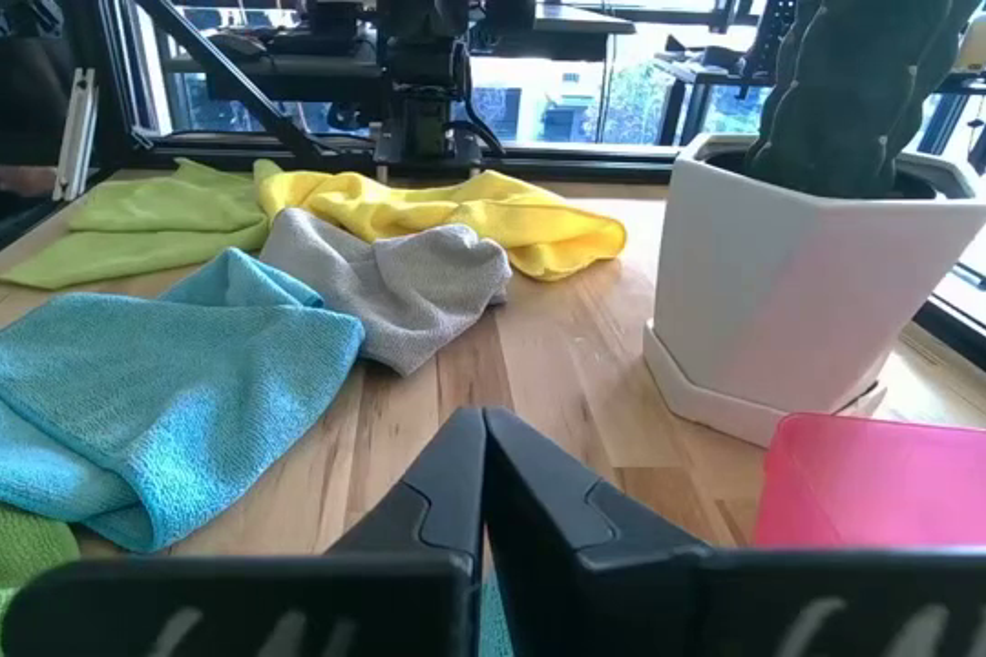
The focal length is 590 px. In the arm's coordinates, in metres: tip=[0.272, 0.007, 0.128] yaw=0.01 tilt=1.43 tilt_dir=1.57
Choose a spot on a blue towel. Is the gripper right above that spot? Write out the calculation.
Blue towel: pixel (161, 393)
Where the gripper would land: below the image
Offset right in the image ≈ -0.150 m
Offset up in the image ≈ 0.179 m
Image right, in the arm's axes = (cos(yaw), sin(yaw)) = (cos(0.01), sin(0.01)) = (1.000, 0.010)
Image up, in the arm's axes = (-sin(yaw), cos(yaw)) = (-0.010, 1.000)
Move = offset right × image right + offset up × image up = -0.150 × (1.000, 0.010) + 0.179 × (-0.010, 1.000) = (-0.152, 0.177) m
Goal = tip + move = (0.272, 0.007) + (-0.152, 0.177) = (0.120, 0.184) m
Length of the move = √((-0.152)² + 0.177²) = 0.233 m
Lined up (within 0.02 m)? 0.233 ≥ 0.02, so no
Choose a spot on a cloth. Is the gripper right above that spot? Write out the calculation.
Cloth: pixel (555, 236)
Where the gripper would land: below the image
Offset right in the image ≈ 0.104 m
Offset up in the image ≈ 0.398 m
Image right, in the arm's axes = (cos(yaw), sin(yaw)) = (cos(0.01), sin(0.01)) = (1.000, 0.010)
Image up, in the arm's axes = (-sin(yaw), cos(yaw)) = (-0.010, 1.000)
Move = offset right × image right + offset up × image up = 0.104 × (1.000, 0.010) + 0.398 × (-0.010, 1.000) = (0.100, 0.399) m
Goal = tip + move = (0.272, 0.007) + (0.100, 0.399) = (0.372, 0.406) m
Length of the move = √(0.100² + 0.399²) = 0.411 m
Lined up (within 0.02 m)? 0.411 ≥ 0.02, so no
